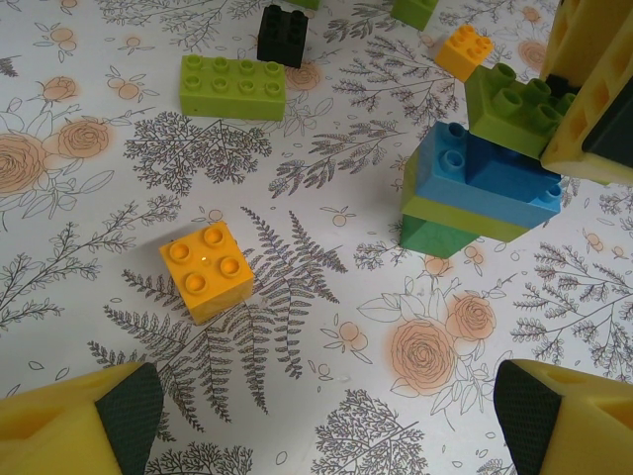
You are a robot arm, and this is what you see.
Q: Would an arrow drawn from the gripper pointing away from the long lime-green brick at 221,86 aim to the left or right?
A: right
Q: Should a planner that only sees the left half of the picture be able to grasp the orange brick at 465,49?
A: no
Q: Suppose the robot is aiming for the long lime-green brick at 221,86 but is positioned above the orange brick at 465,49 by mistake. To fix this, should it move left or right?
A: left
